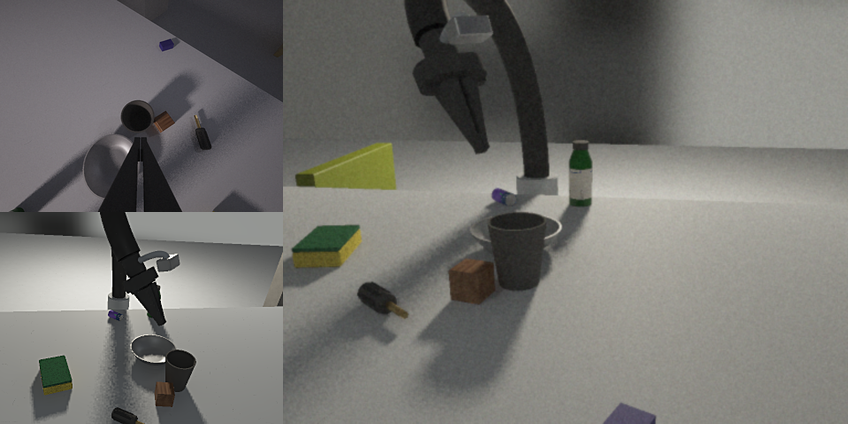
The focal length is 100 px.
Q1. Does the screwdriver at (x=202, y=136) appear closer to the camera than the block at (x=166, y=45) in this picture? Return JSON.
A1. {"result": true}

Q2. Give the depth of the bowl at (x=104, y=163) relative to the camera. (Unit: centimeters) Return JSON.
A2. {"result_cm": 26.3}

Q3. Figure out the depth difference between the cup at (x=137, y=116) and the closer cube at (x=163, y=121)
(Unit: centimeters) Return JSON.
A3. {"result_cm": 4.5}

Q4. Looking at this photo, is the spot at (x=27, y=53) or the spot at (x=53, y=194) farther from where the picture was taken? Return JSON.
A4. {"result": "spot at (x=27, y=53)"}

